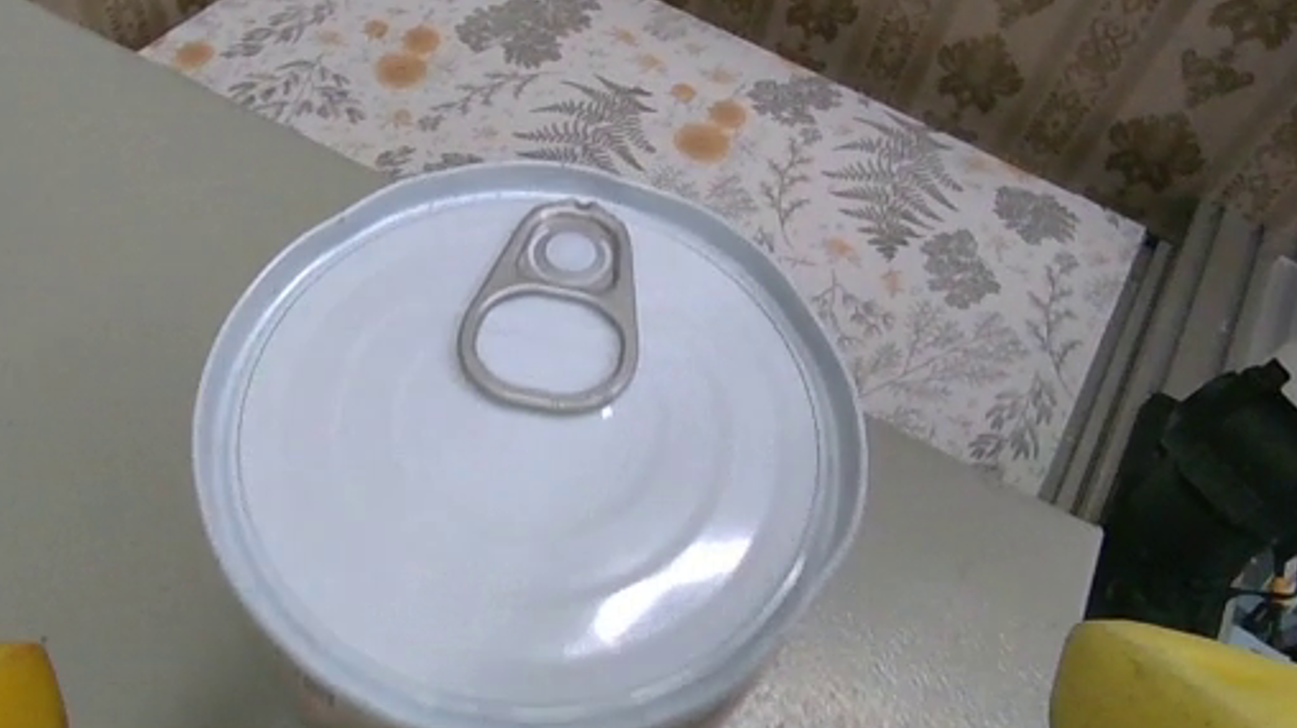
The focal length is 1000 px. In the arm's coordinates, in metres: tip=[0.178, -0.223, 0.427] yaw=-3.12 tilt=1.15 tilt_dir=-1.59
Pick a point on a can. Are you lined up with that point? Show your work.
Can: pixel (532, 430)
Where the gripper would land if it went straight down: (556, 682)
Offset right in the image ~ -0.002 m
Offset up in the image ~ 0.028 m
Image right, in the arm's axes = (cos(yaw), sin(yaw)) = (cos(-3.12), sin(-3.12)) = (-1.000, -0.022)
Image up, in the arm's axes = (-sin(yaw), cos(yaw)) = (0.022, -1.000)
Move = offset right * image right + offset up * image up = -0.002 * (-1.000, -0.022) + 0.028 * (0.022, -1.000) = (0.003, -0.028) m
New position = tip + move = (0.178, -0.223) + (0.003, -0.028) = (0.181, -0.251) m
Distance to move = sqrt(0.003**2 + (-0.028)**2) = 0.028 m
Lined up (within 0.02 m)? 0.028 >= 0.02, so no
